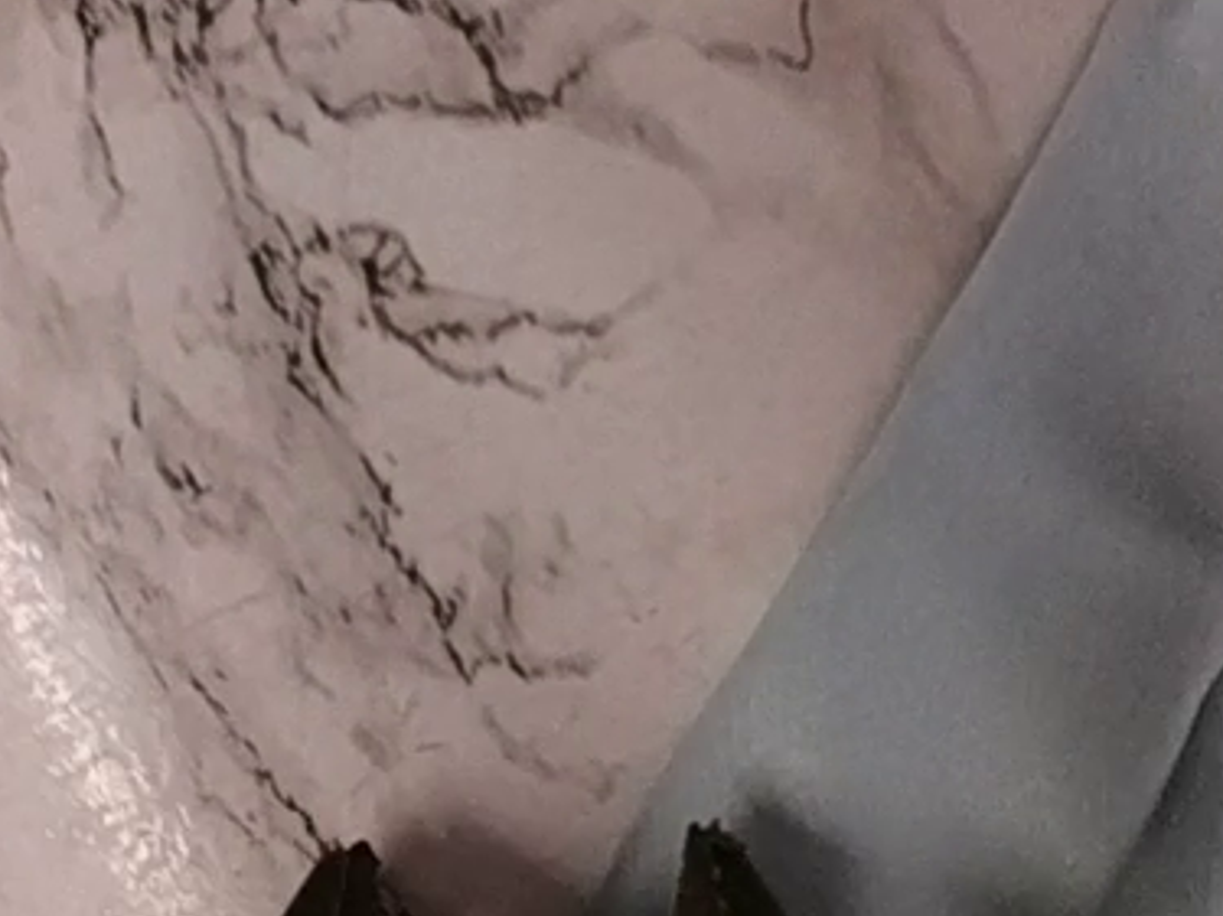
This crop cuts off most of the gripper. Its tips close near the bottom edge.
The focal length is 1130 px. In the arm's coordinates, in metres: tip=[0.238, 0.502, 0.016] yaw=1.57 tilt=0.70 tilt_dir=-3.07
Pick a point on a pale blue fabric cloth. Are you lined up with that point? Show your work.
Pale blue fabric cloth: pixel (1139, 741)
Spot straight below the gripper: (528, 898)
Offset right in the picture ≈ 0.061 m
Offset up in the picture ≈ 0.010 m
Picture right, in the arm's axes = (cos(yaw), sin(yaw)) = (cos(1.57), sin(1.57)) = (0.001, 1.000)
Picture up, in the arm's axes = (-sin(yaw), cos(yaw)) = (-1.000, 0.001)
Move = offset right × picture right + offset up × picture up = 0.061 × (0.001, 1.000) + 0.010 × (-1.000, 0.001) = (-0.010, 0.061) m
New position = tip + move = (0.238, 0.502) + (-0.010, 0.061) = (0.228, 0.563) m
Length of the move = √((-0.010)² + 0.061²) = 0.062 m
Lined up (within 0.02 m)? 0.062 ≥ 0.02, so no
